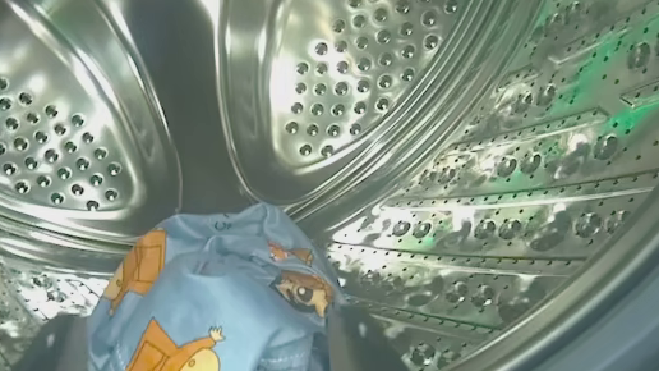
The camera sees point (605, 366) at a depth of 7 inches.
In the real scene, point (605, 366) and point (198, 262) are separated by 7 inches, point to point.
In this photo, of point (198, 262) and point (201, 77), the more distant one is point (201, 77).
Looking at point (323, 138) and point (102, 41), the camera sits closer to point (102, 41).
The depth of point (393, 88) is 18 inches.
